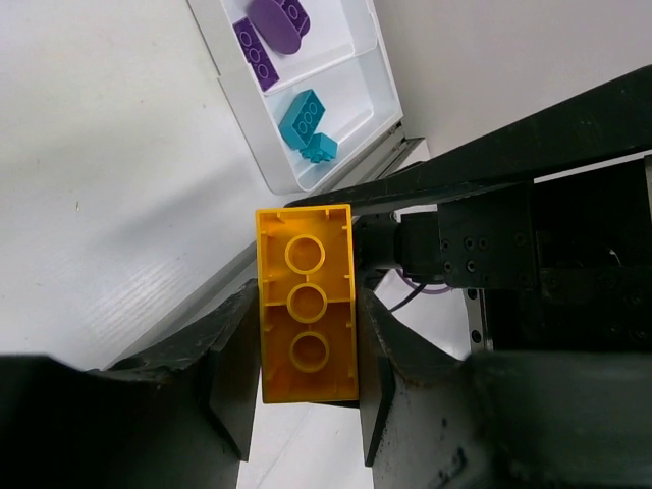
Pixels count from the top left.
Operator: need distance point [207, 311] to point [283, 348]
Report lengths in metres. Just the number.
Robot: 0.261
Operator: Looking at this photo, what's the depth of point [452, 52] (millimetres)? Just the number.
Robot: 643
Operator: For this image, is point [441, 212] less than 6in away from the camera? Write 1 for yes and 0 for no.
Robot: 0
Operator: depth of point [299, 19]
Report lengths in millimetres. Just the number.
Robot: 409
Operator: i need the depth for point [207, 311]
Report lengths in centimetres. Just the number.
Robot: 37.3
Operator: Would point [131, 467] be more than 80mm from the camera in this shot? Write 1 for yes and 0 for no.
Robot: 0
